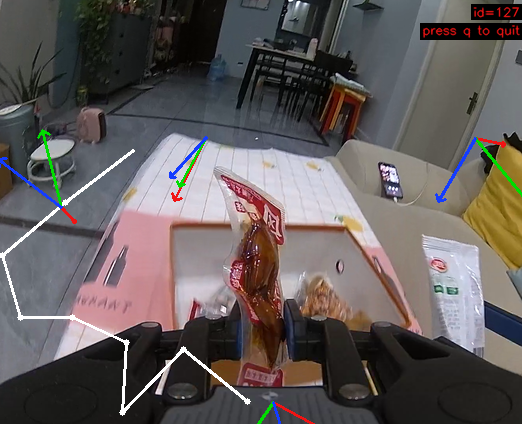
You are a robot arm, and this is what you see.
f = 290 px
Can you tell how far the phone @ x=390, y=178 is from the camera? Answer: 0.96 metres
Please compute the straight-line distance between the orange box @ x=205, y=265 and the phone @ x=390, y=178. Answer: 0.77 metres
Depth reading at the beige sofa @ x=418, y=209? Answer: 0.90 metres
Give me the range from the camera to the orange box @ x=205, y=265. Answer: 0.45 metres
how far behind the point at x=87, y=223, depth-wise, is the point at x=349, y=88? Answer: 1.31 metres
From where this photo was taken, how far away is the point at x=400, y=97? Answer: 2.16 metres
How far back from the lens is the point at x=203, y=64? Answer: 5.02 metres
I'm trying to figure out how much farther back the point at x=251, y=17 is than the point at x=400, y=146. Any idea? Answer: 1.57 metres
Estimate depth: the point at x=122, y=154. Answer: 1.66 metres
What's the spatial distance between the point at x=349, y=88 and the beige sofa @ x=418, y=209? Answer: 1.87 metres
